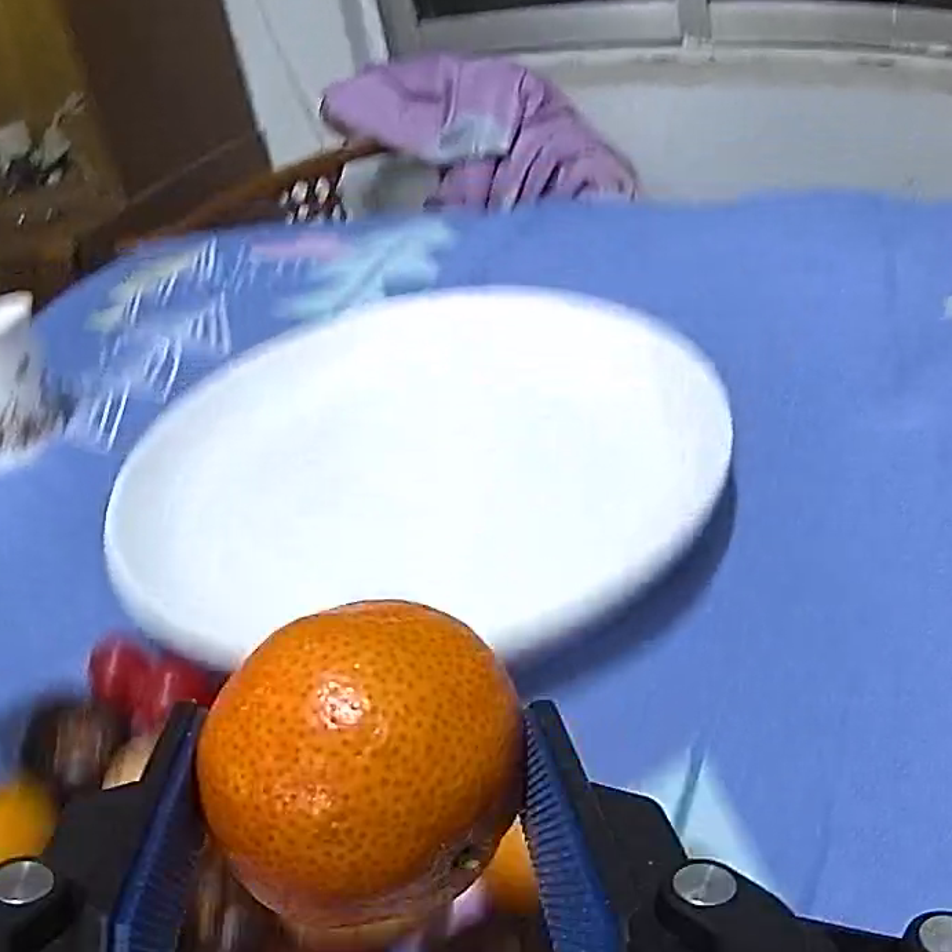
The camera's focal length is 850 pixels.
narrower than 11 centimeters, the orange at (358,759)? Yes.
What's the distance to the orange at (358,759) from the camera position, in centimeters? 9.9
